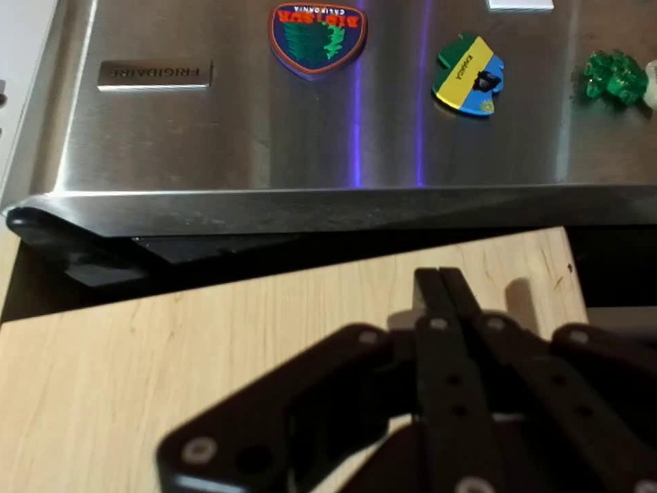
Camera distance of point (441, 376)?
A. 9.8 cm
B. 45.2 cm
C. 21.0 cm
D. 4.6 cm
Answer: A
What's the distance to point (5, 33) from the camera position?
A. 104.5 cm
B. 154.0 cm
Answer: B
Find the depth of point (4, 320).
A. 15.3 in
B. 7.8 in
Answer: A
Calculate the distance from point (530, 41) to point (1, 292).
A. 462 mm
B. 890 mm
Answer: A
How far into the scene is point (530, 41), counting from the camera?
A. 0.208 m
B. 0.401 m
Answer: B
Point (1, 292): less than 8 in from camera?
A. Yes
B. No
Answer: B
